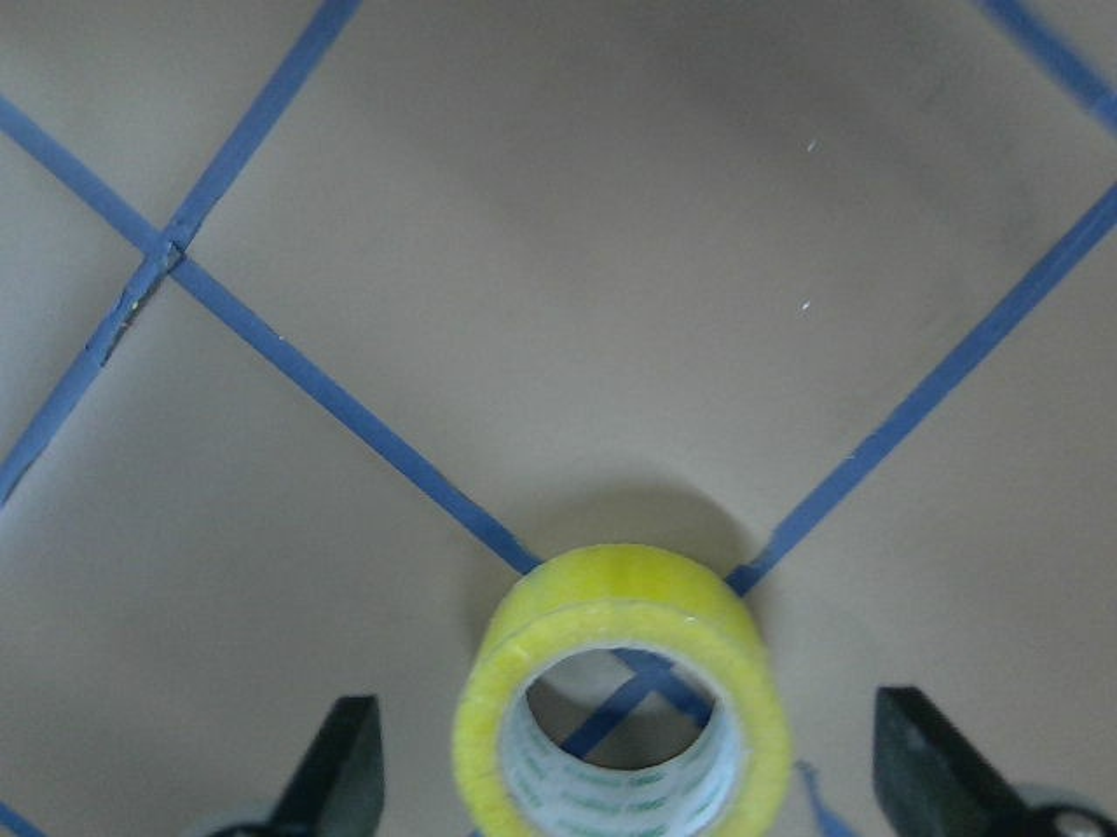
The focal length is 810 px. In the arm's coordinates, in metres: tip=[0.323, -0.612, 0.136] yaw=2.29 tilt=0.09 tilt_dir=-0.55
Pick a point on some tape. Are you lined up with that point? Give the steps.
Tape: pixel (611, 597)
Where the gripper would land: (629, 519)
Offset right in the image: about -0.005 m
Offset up in the image: about -0.014 m
Image right, in the arm's axes = (cos(yaw), sin(yaw)) = (cos(2.29), sin(2.29)) = (-0.659, 0.752)
Image up, in the arm's axes = (-sin(yaw), cos(yaw)) = (-0.752, -0.659)
Move = offset right * image right + offset up * image up = -0.005 * (-0.659, 0.752) + (-0.014) * (-0.752, -0.659) = (0.014, 0.005) m
Target = tip + move = (0.323, -0.612) + (0.014, 0.005) = (0.337, -0.607) m
Distance to move = sqrt(0.014^2 + 0.005^2) = 0.015 m
Lined up (within 0.02 m)? 0.015 < 0.02, so yes
